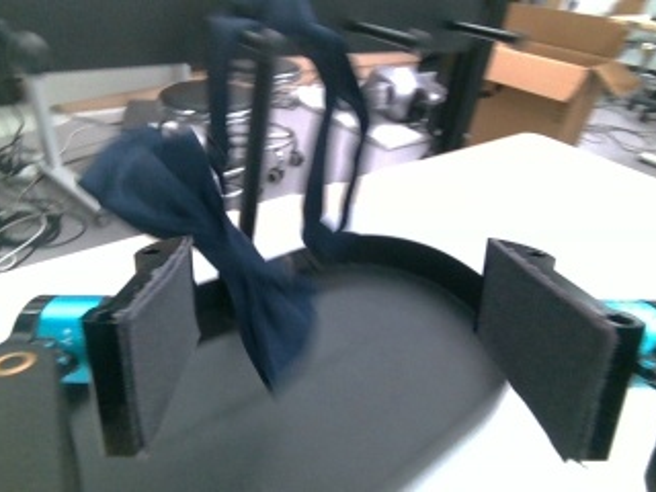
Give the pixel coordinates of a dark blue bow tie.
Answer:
[206, 236]

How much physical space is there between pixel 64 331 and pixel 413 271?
0.960 feet

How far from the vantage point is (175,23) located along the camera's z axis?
14.7 cm

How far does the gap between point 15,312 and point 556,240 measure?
0.450 meters

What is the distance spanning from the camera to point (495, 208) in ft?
1.543

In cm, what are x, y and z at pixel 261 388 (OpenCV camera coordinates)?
(-3.8, 8.1, 25.0)

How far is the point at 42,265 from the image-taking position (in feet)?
1.077

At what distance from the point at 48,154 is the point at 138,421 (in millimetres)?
1880

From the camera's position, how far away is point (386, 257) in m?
0.346

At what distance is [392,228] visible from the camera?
41.5 cm

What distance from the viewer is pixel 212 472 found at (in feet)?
0.682

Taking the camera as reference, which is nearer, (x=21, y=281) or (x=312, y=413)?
(x=312, y=413)

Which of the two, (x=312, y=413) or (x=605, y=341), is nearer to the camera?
(x=605, y=341)

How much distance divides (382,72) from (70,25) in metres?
2.586

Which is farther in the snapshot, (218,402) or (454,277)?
(454,277)

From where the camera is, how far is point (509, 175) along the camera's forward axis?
21.56 inches

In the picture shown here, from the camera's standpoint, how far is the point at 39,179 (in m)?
1.660

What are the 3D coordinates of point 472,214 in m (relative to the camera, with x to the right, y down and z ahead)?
(0.142, -0.031, 0.453)
